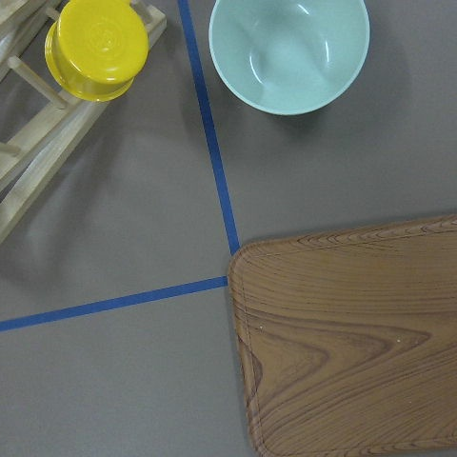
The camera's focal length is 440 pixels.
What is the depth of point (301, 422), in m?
0.415
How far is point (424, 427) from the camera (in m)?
0.409
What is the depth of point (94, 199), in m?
0.436
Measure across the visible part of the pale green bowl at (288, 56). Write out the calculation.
Actual size ≈ 12.7 cm
Edge pixels: (212, 57), (365, 57)
Apparent size = 365 − 212 = 153 px
